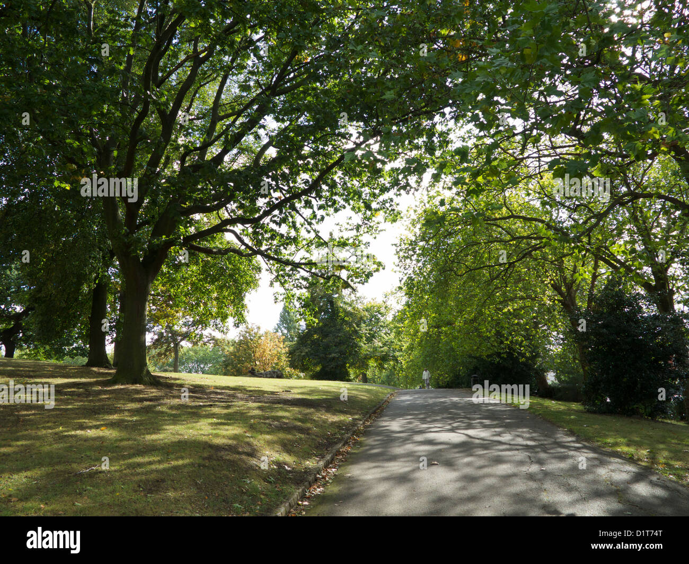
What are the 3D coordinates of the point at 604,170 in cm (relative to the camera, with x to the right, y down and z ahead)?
(462, -199, 754)

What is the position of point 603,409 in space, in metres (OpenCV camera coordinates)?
(9.37, 4.61, 15.31)

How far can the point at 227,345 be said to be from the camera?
52.6 metres

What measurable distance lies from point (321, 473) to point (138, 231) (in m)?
10.4

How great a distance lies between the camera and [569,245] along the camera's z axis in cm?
1168

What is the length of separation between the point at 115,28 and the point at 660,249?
1627 centimetres

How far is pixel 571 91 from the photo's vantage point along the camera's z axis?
8.08 meters

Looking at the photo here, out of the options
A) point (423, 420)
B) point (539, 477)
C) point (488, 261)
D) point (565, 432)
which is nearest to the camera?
point (539, 477)

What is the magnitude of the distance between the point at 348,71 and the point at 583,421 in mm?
12204

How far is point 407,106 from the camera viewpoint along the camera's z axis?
29.7 ft

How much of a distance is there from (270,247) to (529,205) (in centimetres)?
1232

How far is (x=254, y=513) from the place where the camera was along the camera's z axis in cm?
526

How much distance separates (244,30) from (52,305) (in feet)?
48.4

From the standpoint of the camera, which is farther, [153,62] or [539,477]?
[153,62]

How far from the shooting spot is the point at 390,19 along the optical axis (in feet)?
30.6

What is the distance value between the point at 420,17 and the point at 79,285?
53.3ft

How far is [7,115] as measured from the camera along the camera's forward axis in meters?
8.44

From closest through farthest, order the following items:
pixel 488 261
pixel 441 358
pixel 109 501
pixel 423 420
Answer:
pixel 109 501
pixel 423 420
pixel 488 261
pixel 441 358

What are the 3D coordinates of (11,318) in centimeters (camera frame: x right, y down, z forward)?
(-2211, 240, 2820)

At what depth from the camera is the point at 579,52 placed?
21.8ft

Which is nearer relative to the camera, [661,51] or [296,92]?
[661,51]

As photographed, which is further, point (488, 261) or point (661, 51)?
point (488, 261)

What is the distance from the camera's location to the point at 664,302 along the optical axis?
53.0 feet
